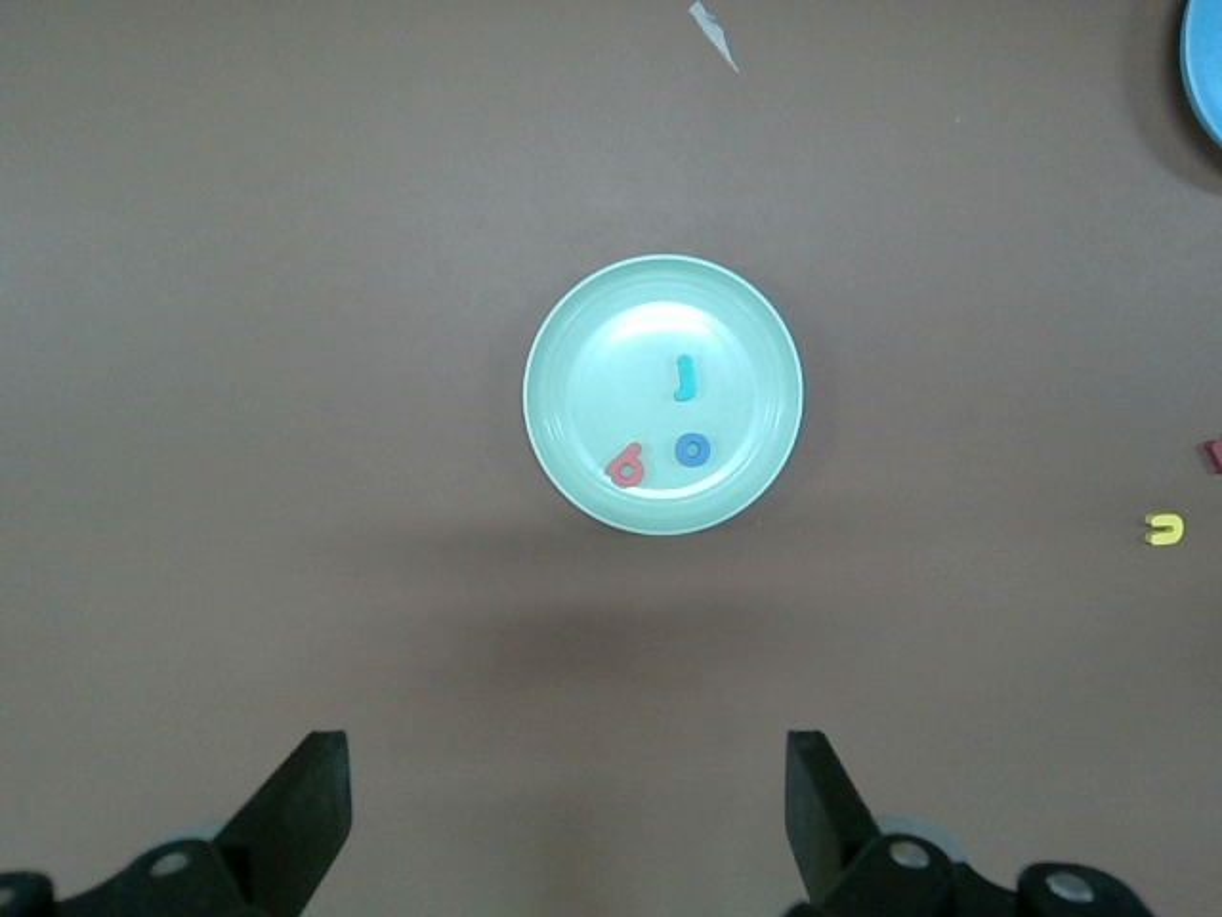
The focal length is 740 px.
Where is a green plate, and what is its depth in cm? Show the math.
Location: (663, 371)
Opposite edges: (524, 394), (802, 394)
Size in pixels = 802 - 524 = 278 px
Actual size ≈ 19.6 cm
Depth = focal length * actual size / size in pixels = 740 * 19.6 / 278 = 52.2 cm
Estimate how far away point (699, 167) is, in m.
0.523
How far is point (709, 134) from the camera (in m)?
0.520
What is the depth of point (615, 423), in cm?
54.7
